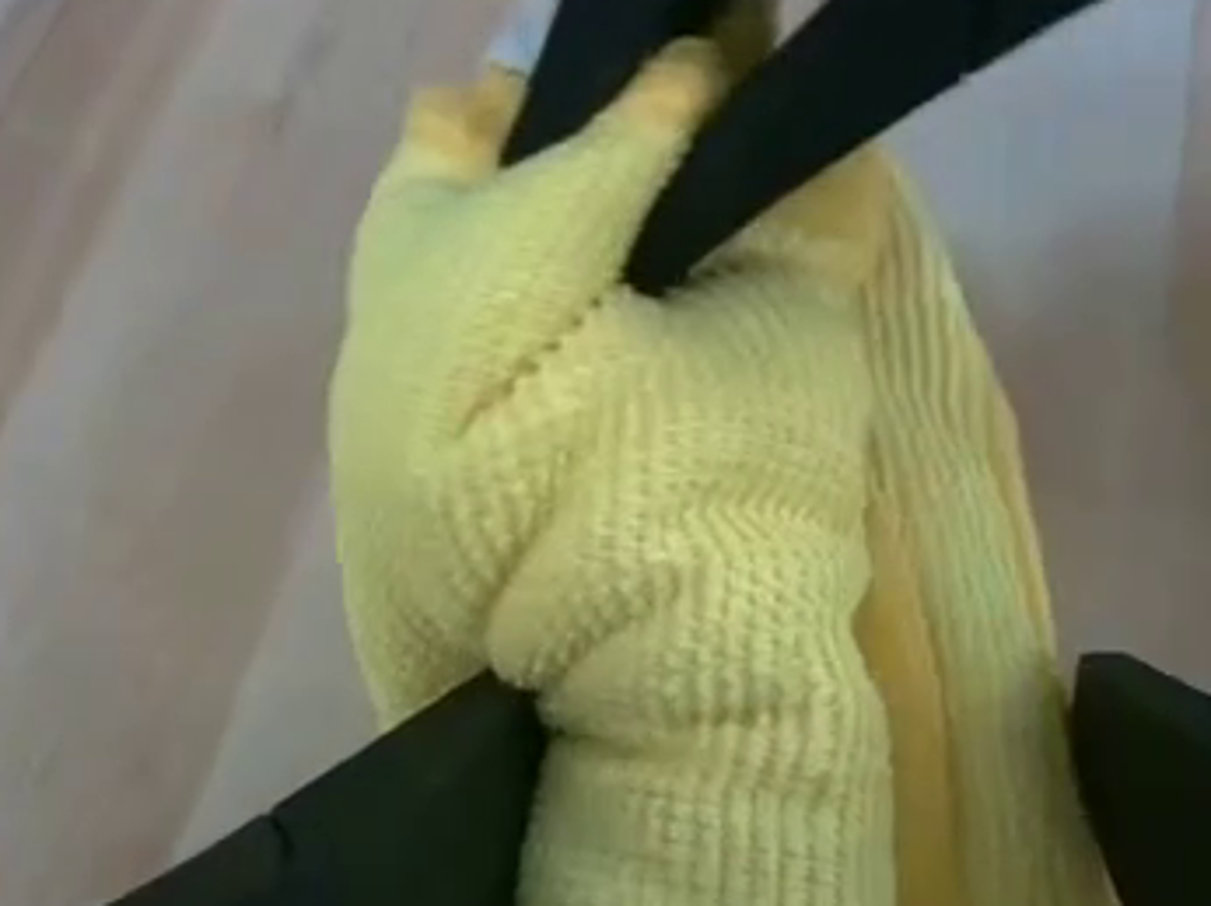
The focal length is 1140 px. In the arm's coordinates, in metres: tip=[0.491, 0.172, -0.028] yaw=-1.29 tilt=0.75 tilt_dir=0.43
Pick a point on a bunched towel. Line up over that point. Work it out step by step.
Bunched towel: pixel (663, 592)
Going straight down, the gripper lands at: (837, 713)
Offset right in the picture ≈ -0.012 m
Offset up in the picture ≈ 0.003 m
Picture right, in the arm's axes = (cos(yaw), sin(yaw)) = (cos(-1.29), sin(-1.29)) = (0.277, -0.961)
Picture up, in the arm's axes = (-sin(yaw), cos(yaw)) = (0.961, 0.277)
Move = offset right × picture right + offset up × picture up = -0.012 × (0.277, -0.961) + 0.003 × (0.961, 0.277) = (0.000, 0.012) m
Goal = tip + move = (0.491, 0.172) + (0.000, 0.012) = (0.491, 0.184) m
Length of the move = √(0.000² + 0.012²) = 0.012 m
Lined up before moving (within 0.02 m)? 0.012 < 0.02, so yes
